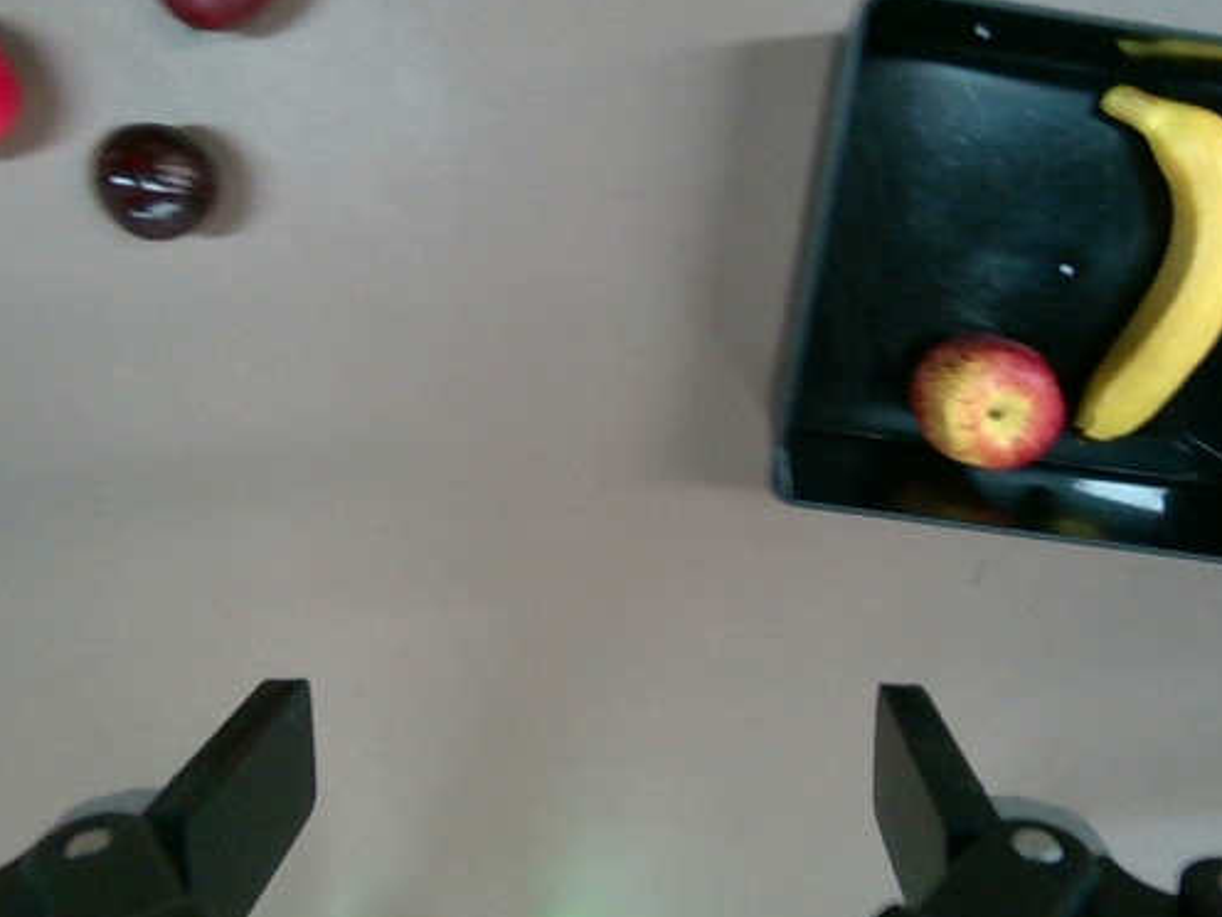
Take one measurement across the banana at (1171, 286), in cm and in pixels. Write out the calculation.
Real size ~ 16.0 cm
Opposite edges: (1162, 408), (1187, 104)
Size in pixels = sqrt((1187 - 1162)**2 + (408 - 104)**2) = 305 px
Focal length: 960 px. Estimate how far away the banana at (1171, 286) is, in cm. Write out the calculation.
Distance from the camera = focal length * real size / size in pixels = 960 * 16.0 / 305 = 50.4 cm
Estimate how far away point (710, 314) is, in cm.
54.5
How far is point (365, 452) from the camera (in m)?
0.571
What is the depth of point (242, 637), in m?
0.606
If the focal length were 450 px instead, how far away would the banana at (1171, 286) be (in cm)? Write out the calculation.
Distance from the camera = focal length * real size / size in pixels = 450 * 16.0 / 305 = 23.6 cm
